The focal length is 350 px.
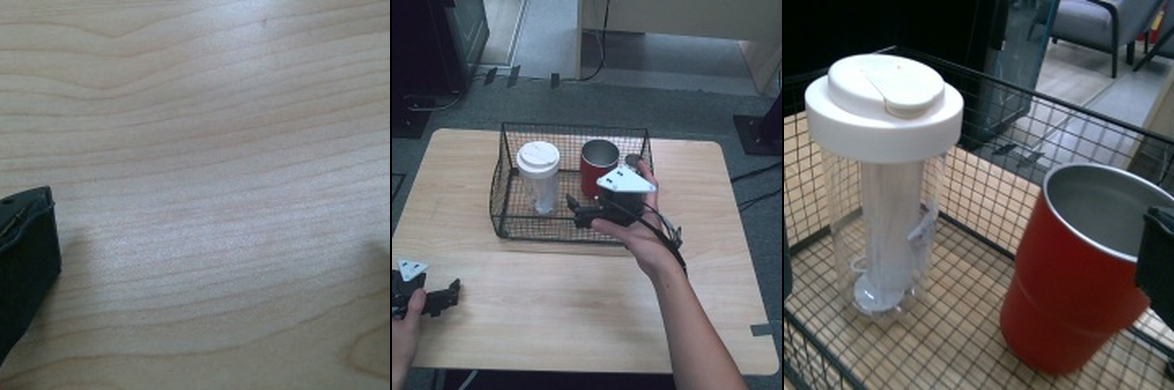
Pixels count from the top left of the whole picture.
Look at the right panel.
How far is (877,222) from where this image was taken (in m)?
0.193

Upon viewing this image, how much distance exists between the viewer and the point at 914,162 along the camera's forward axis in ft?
0.577

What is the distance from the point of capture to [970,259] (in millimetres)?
336

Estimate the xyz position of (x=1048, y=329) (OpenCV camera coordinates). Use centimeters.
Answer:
(4.1, 8.2, 22.3)

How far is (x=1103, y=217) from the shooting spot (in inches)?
9.93

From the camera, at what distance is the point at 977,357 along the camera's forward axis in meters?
0.260

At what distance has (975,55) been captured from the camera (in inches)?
54.59

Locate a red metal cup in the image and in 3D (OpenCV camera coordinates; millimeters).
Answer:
(1075,269), at (48, 37, 186)

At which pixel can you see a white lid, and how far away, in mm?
(883,132), 158 mm

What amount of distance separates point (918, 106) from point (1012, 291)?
0.148m

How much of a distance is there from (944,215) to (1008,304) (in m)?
0.143

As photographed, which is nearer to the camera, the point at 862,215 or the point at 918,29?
the point at 862,215

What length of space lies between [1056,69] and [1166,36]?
0.940 metres

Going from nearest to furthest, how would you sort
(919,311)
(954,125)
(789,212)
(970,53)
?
(954,125) → (919,311) → (789,212) → (970,53)

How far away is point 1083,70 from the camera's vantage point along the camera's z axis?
3053mm

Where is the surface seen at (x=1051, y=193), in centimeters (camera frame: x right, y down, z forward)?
(4.6, -0.1, 23.7)

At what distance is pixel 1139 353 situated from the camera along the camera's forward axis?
293mm

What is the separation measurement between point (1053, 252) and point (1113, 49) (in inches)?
126.31

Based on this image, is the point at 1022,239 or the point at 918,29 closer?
the point at 1022,239
